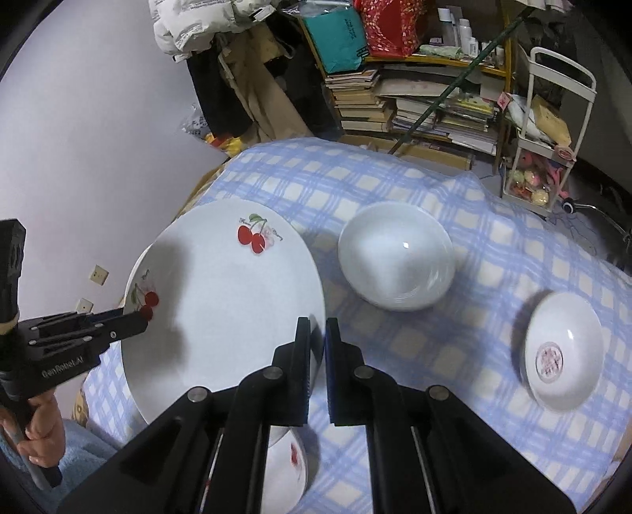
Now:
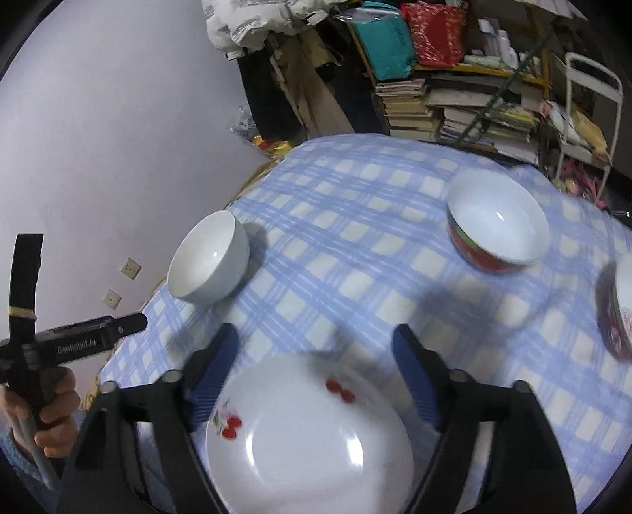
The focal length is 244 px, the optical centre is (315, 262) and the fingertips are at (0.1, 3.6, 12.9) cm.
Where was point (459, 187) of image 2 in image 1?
[365, 218]
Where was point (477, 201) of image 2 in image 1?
[383, 231]
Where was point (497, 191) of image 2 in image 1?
[405, 222]
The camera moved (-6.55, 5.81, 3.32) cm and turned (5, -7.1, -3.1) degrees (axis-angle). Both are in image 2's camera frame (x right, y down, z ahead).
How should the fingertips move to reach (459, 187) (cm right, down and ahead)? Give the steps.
In image 1: (365, 218)
Lens distortion: too large to triangulate
Depth by eye ≈ 19.9 cm
Right of the camera ≈ 13.9 cm
Down from the camera ≈ -7.3 cm
From the fingertips = (right, down, depth) - fingertips = (13.9, -7.3, 19.9) - (0.1, 3.6, 12.9) = (13.8, -10.9, 7.0) cm
Would the fingertips close on that exact spot? no
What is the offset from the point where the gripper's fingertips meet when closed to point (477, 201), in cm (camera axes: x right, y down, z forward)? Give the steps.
In image 1: (383, 231)
Lens distortion: too large to triangulate
Depth by eye ≈ 21.2 cm
Right of the camera ≈ 17.2 cm
Down from the camera ≈ -6.4 cm
From the fingertips = (right, down, depth) - fingertips = (17.2, -6.4, 21.2) - (0.1, 3.6, 12.9) = (17.1, -10.0, 8.3) cm
Would the fingertips close on that exact spot? no
